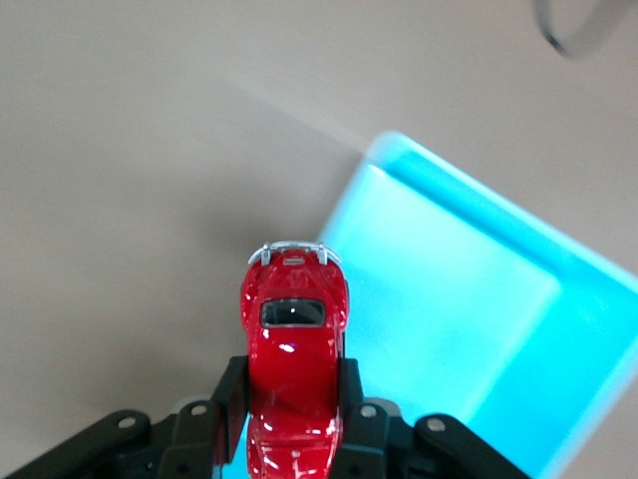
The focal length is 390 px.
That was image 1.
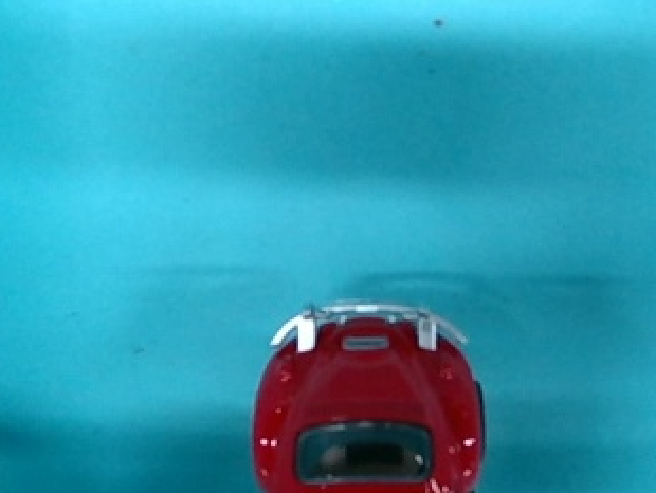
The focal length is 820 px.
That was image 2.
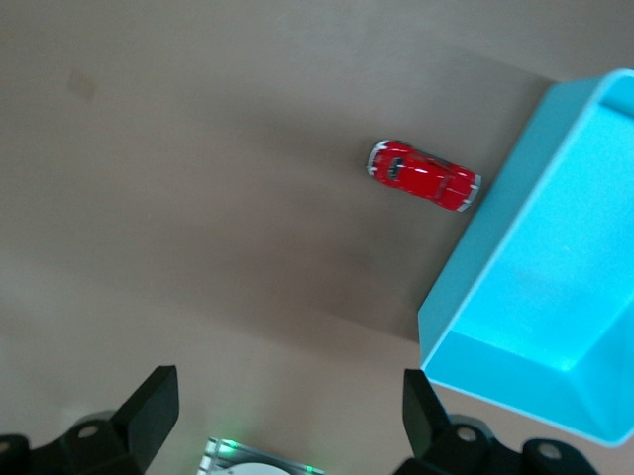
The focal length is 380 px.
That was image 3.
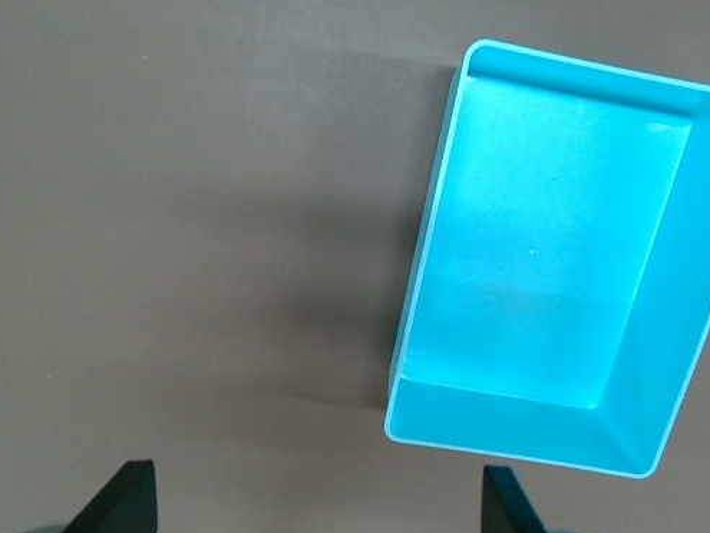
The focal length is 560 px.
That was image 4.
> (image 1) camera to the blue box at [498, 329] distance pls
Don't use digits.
Fifteen inches
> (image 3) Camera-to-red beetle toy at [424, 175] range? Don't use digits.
Fifteen inches
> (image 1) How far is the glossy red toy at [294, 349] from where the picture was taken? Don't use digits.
Six inches
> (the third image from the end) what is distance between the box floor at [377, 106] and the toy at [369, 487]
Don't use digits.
Three inches
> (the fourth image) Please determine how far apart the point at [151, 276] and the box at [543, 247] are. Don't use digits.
Fifteen inches
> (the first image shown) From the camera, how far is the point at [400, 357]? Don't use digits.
Fifteen inches
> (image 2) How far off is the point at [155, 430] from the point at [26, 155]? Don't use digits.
Three inches
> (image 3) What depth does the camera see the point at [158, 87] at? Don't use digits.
Sixteen inches
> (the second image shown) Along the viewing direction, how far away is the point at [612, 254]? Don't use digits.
Seven inches
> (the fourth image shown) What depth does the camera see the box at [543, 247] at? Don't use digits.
Twenty inches
